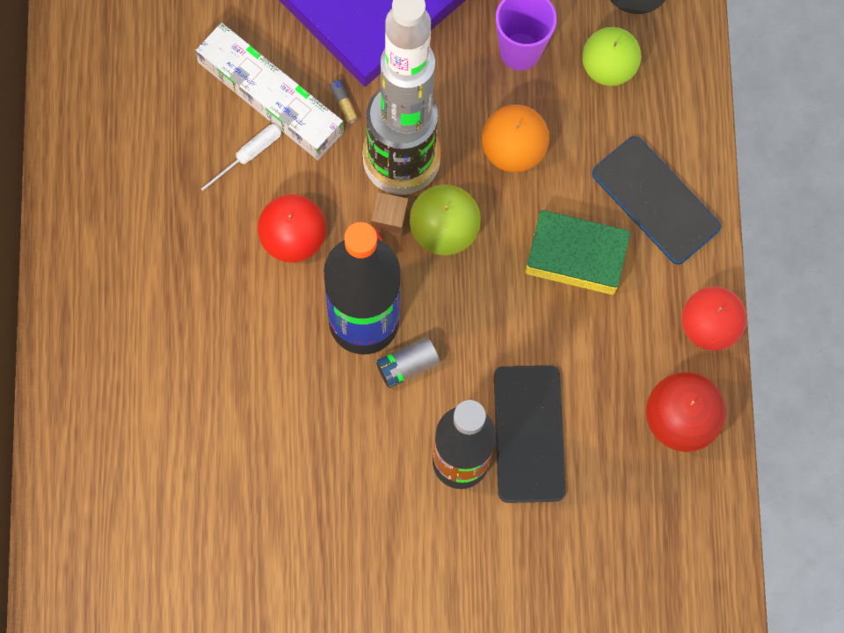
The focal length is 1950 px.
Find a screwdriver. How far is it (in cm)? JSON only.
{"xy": [252, 149], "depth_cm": 213.7}
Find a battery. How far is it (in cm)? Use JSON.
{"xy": [344, 102], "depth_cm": 215.5}
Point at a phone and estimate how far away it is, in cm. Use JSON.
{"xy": [656, 200], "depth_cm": 213.9}
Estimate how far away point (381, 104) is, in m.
1.99
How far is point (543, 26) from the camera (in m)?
2.15
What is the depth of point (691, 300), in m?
2.07
